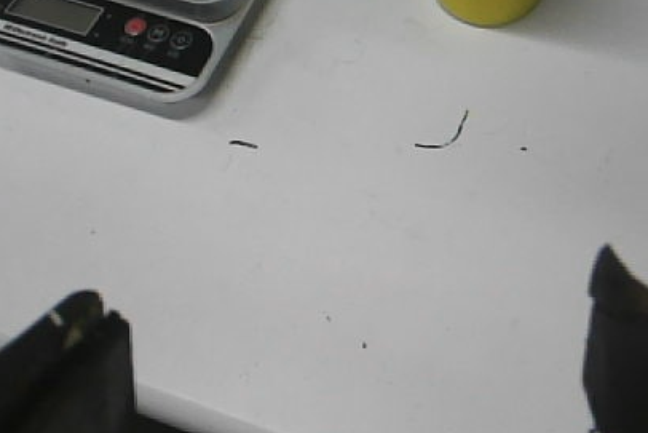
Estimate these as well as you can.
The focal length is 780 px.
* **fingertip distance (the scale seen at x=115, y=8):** 37.1 cm
